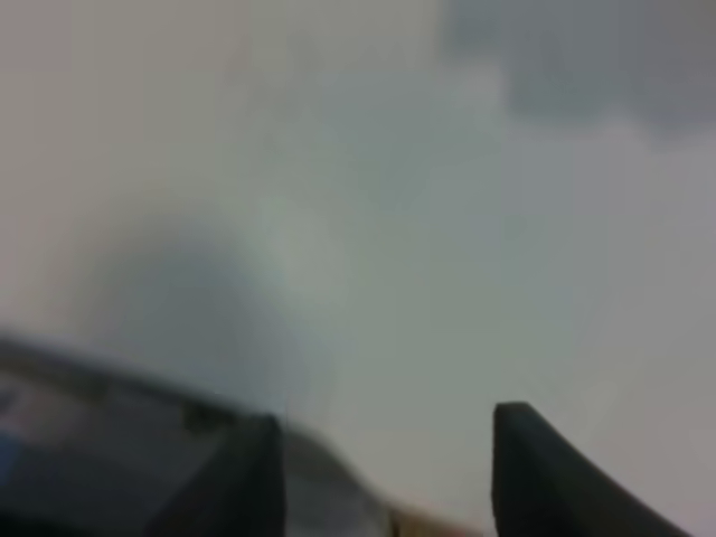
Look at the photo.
What's the depth to the spot at (118, 55)?
Answer: Somewhere near 30.5 centimeters.
Depth reading at the spot at (616, 460)?
Answer: That's 32.2 centimeters.
Along the viewing direction, how far away is the spot at (516, 156)?
Answer: Looks like 29.3 centimeters.
